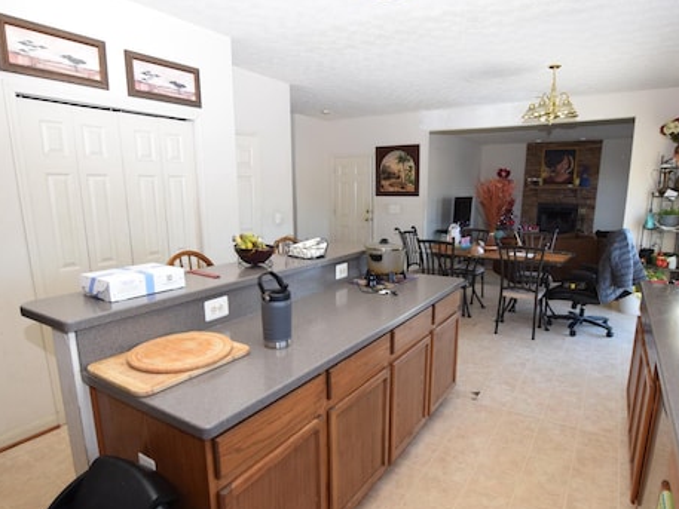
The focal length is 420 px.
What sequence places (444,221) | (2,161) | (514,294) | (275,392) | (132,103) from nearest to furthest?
1. (275,392)
2. (2,161)
3. (132,103)
4. (514,294)
5. (444,221)

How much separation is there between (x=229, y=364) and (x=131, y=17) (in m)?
2.53

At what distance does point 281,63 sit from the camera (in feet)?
13.0

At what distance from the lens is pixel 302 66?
4.03m

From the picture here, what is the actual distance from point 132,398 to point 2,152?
6.05ft

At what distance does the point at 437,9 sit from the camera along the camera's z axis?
2798 mm

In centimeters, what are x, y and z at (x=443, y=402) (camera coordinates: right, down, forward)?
(72, 103, 285)

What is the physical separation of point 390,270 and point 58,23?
2.33 meters

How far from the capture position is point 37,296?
244 centimetres

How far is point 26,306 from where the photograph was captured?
57.4 inches

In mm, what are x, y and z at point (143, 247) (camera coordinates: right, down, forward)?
(-1364, -44, 2992)

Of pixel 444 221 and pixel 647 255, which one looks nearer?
pixel 647 255

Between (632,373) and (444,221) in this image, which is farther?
(444,221)

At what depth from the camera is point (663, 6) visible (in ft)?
8.77

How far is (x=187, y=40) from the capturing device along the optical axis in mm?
3164

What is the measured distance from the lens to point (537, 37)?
3238mm

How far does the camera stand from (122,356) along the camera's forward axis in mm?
1446

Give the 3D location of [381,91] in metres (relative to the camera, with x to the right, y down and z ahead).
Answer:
(0.49, -1.88, 5.02)

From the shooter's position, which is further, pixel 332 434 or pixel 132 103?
pixel 132 103

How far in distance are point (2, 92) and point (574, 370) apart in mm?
4212

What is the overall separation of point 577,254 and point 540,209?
324 cm

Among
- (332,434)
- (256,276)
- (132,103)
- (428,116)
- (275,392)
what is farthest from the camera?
(428,116)

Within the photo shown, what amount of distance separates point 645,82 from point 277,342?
16.1ft
